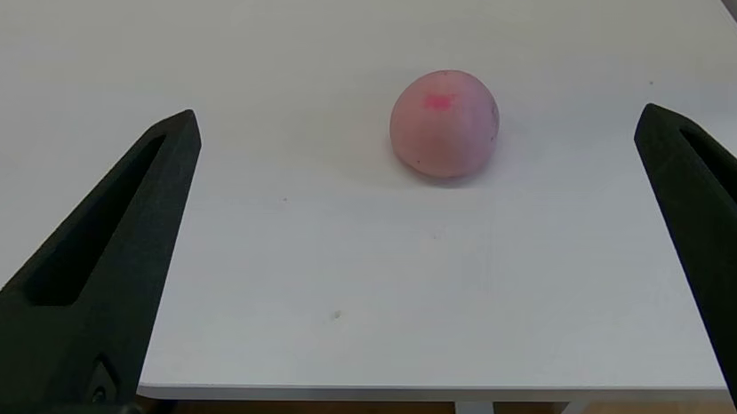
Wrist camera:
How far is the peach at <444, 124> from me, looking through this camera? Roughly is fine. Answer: 28 cm.
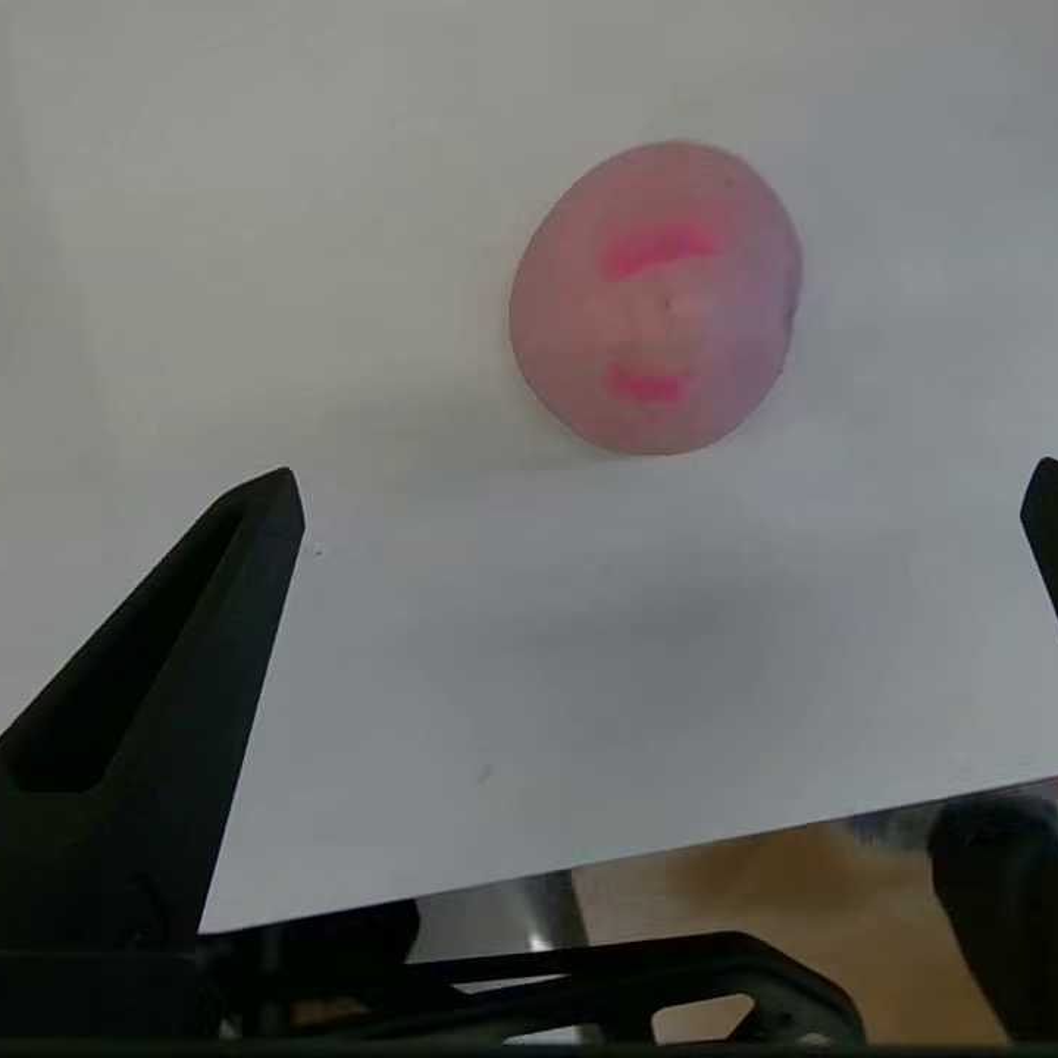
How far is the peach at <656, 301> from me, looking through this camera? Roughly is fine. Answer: 19 cm.
